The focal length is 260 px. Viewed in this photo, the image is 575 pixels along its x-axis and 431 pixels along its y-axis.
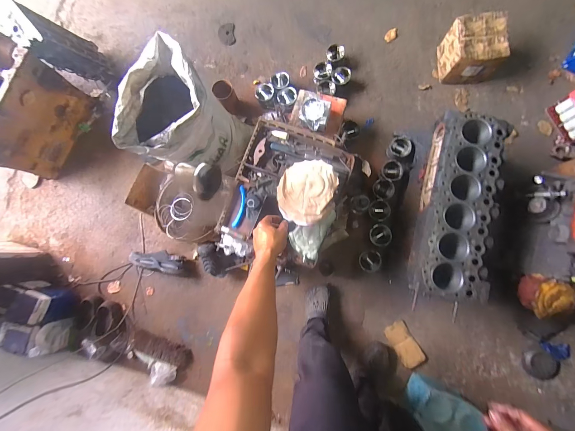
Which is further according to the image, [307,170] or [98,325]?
[98,325]

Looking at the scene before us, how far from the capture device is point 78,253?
1.392 metres

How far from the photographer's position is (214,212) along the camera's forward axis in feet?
3.440

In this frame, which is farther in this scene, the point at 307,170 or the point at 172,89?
the point at 172,89

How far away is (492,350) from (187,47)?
83.55 inches

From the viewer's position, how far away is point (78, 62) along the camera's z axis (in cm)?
123.0

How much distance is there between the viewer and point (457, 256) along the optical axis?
91.4 centimetres

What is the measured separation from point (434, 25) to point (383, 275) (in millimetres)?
1281

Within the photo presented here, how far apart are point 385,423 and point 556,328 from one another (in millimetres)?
1103

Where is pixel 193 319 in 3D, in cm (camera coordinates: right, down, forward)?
(-45.8, 50.9, 127.4)

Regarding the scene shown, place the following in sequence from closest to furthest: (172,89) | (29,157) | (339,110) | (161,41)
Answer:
(161,41)
(172,89)
(339,110)
(29,157)

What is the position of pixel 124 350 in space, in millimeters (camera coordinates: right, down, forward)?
(-777, 643, 1246)

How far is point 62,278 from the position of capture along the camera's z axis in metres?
1.327

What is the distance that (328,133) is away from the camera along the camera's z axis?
1148mm

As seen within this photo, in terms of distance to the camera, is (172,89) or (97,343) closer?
(172,89)

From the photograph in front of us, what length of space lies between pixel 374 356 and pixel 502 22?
5.029 feet

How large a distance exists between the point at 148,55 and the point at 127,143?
324 mm

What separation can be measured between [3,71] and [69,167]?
0.504 meters

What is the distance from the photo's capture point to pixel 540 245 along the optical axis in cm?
100.4

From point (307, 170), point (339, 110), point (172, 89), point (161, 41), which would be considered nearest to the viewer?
point (307, 170)

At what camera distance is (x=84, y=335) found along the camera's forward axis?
4.037 ft

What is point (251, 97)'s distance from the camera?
1.383 m

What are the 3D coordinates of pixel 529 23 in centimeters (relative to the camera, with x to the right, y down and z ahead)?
(119.5, -94.7, 129.0)
